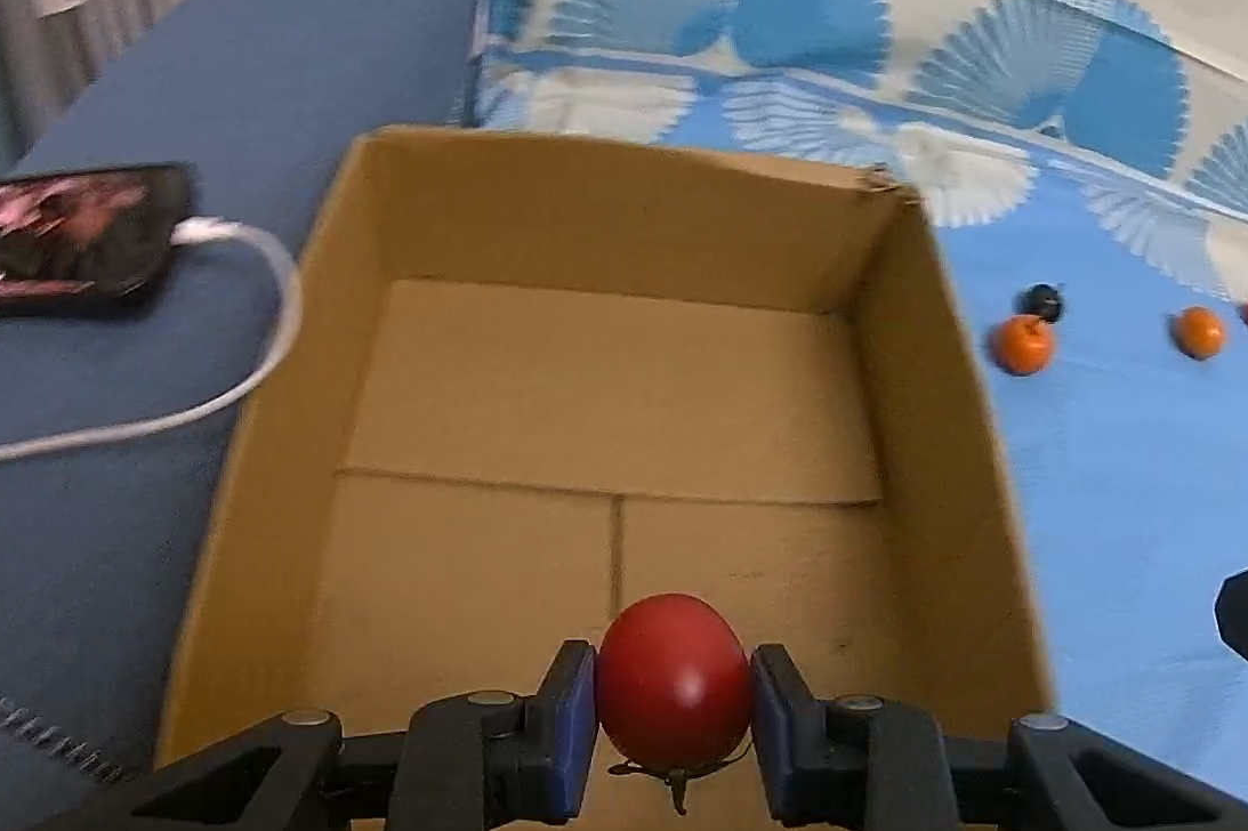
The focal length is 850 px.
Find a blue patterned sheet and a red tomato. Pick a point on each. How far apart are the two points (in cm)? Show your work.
Blue patterned sheet: at (723, 17), depth ≈ 61.2 cm
Red tomato: at (673, 682), depth ≈ 13.3 cm
Offset across the image ≈ 38.7 cm
Depth offset = 61.2 − 13.3 = 47.9 cm
Straight-line distance = √(offset across the image² + depth offset²) = √(38.7² + 47.9²) = 61.6 cm
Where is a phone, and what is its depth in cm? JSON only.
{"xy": [45, 243], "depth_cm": 25.5}
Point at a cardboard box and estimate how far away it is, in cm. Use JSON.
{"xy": [577, 378], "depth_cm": 43.9}
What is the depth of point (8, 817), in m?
0.178
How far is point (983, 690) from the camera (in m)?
0.303
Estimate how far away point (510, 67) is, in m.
0.635
